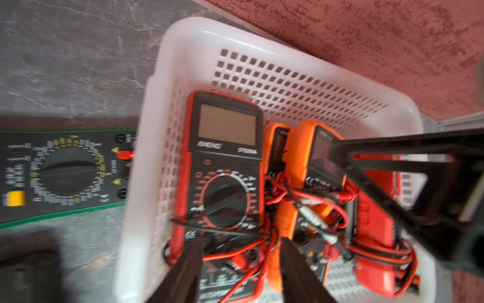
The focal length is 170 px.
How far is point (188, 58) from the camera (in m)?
0.155
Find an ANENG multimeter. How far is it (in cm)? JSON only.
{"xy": [219, 198], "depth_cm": 15.7}
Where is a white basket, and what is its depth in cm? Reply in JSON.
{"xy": [212, 56], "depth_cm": 16.8}
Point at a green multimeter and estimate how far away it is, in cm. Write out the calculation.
Location: (64, 175)
Edges: (67, 131), (68, 214)
Apparent size = sqrt((68 - 67)^2 + (214 - 131)^2) = 83 px
Real size: about 7.7 cm
Depth = focal length * real size / apparent size = 170 * 7.7 / 83 = 15.8 cm
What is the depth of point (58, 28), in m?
0.199
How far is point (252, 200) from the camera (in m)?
0.169
